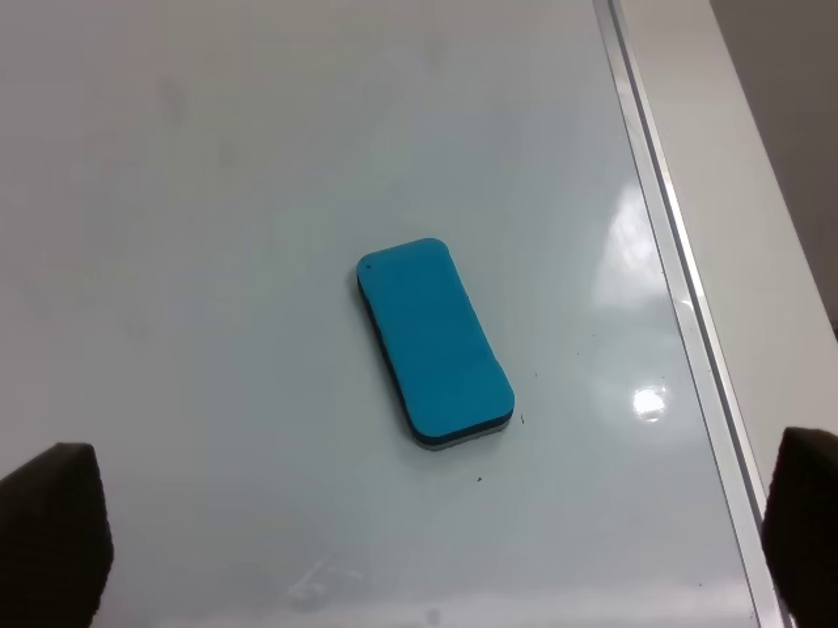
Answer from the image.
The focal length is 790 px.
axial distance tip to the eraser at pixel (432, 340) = 25.4 cm.
